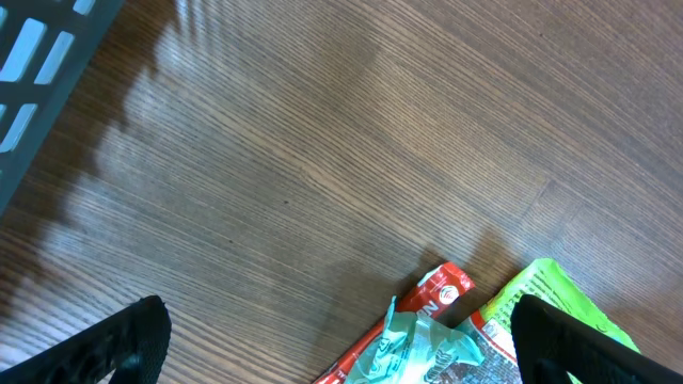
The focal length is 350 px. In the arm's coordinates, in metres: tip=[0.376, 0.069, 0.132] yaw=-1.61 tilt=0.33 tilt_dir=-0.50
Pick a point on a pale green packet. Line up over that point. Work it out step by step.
Pale green packet: pixel (418, 347)
Where the gripper would land: (309, 207)
Offset right in the picture ≈ 0.065 m
Offset up in the picture ≈ -0.081 m
Picture right, in the arm's axes = (cos(yaw), sin(yaw)) = (cos(-1.61), sin(-1.61)) = (-0.039, -0.999)
Picture up, in the arm's axes = (-sin(yaw), cos(yaw)) = (0.999, -0.039)
Move = offset right × picture right + offset up × picture up = 0.065 × (-0.039, -0.999) + (-0.081) × (0.999, -0.039) = (-0.083, -0.062) m
Goal = tip + move = (0.376, 0.069) + (-0.083, -0.062) = (0.293, 0.007) m
Length of the move = √((-0.083)² + (-0.062)²) = 0.104 m
Lined up before the move (within 0.02 m)? 0.104 ≥ 0.02, so no
